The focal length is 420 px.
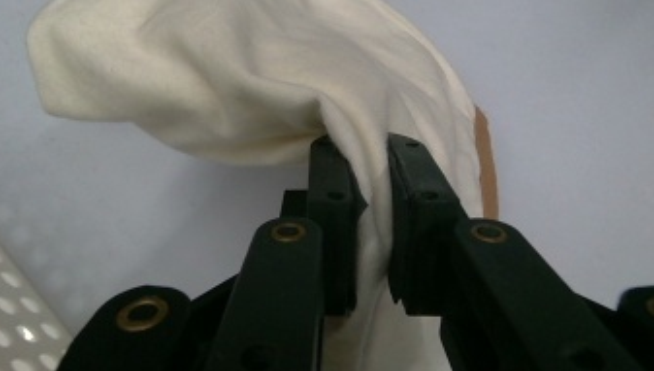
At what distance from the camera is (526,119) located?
0.203m

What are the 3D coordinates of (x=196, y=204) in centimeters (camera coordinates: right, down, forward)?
(-6.1, 0.9, 19.9)

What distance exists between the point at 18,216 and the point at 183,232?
0.078 m

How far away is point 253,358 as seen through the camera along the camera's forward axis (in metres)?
0.053

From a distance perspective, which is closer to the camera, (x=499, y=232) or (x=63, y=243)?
(x=499, y=232)

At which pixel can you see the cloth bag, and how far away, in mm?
(243, 61), 101 mm

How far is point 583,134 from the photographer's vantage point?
20.2 cm

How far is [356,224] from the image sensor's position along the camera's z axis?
0.088 m

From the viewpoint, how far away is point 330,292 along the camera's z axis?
0.269 ft

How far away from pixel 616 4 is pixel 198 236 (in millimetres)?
246

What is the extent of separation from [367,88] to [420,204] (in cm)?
4.2

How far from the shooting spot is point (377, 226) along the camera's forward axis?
0.095m

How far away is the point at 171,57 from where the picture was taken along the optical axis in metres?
0.103

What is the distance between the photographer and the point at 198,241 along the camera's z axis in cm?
19.5

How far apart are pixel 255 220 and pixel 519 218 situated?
0.122 metres

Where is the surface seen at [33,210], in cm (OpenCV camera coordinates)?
(-13.7, 1.2, 19.9)

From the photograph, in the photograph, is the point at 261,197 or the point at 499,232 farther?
the point at 261,197
